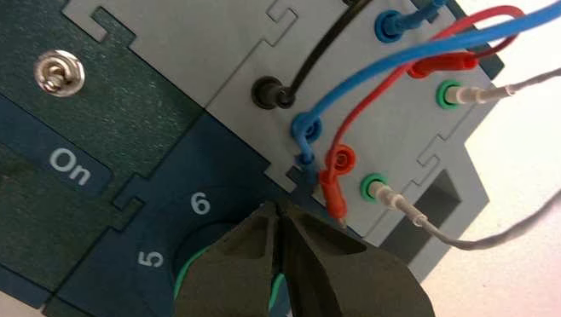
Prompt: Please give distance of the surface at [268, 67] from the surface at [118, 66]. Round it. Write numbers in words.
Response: Six centimetres

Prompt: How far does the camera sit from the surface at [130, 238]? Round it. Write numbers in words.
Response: Fifteen centimetres

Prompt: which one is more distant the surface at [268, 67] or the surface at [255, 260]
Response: The surface at [268, 67]

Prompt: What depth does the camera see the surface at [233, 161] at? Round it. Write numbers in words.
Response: Fifteen centimetres

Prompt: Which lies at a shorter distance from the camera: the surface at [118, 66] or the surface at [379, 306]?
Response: The surface at [379, 306]

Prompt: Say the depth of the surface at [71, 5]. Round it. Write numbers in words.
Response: Twelve centimetres

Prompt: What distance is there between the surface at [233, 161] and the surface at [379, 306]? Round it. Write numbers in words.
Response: Nine centimetres

